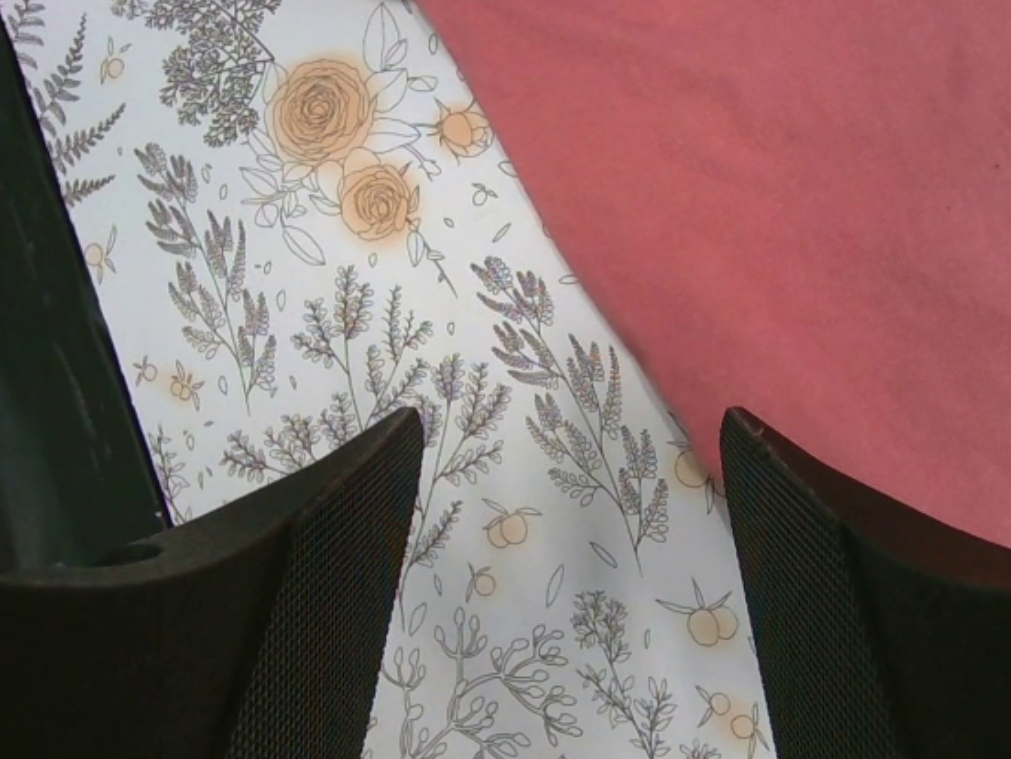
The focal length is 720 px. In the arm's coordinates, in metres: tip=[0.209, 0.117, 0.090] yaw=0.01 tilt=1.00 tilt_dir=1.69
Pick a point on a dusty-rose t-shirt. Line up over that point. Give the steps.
Dusty-rose t-shirt: at (828, 132)
Where the gripper would land: (615, 423)
Gap right in the picture ≈ 0.068 m
Gap up in the picture ≈ 0.089 m
Picture right, in the arm's axes = (cos(yaw), sin(yaw)) = (cos(0.01), sin(0.01)) = (1.000, 0.010)
Picture up, in the arm's axes = (-sin(yaw), cos(yaw)) = (-0.010, 1.000)
Move = gap right × picture right + gap up × picture up = 0.068 × (1.000, 0.010) + 0.089 × (-0.010, 1.000) = (0.067, 0.090) m
Target = tip + move = (0.209, 0.117) + (0.067, 0.090) = (0.276, 0.207) m
Length of the move = √(0.067² + 0.090²) = 0.112 m
Lined up already (within 0.02 m)? 0.112 ≥ 0.02, so no
